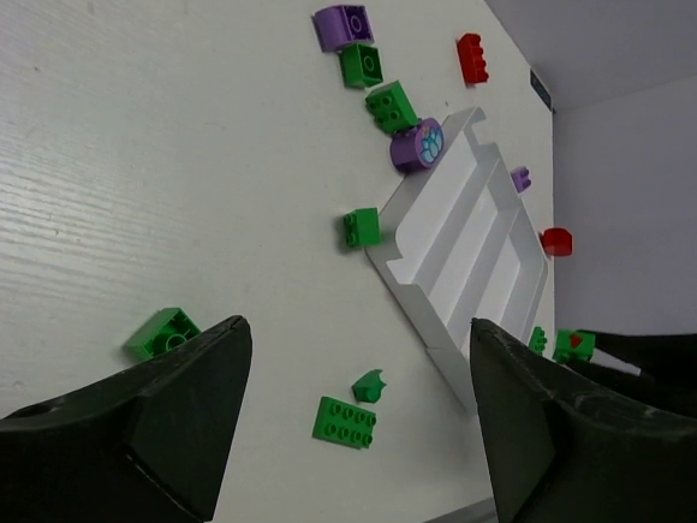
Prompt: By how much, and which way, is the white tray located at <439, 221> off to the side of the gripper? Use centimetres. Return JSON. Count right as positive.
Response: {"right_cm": 7.6}

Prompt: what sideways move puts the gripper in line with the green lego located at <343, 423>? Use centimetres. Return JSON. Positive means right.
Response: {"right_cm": -2.2}

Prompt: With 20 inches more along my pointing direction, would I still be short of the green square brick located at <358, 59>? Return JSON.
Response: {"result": false}

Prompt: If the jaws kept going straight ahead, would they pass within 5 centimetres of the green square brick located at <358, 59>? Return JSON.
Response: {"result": false}

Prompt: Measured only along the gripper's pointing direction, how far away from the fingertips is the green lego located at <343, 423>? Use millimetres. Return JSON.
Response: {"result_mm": 71}

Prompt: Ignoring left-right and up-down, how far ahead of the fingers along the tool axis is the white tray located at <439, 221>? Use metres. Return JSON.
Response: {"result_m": 0.310}

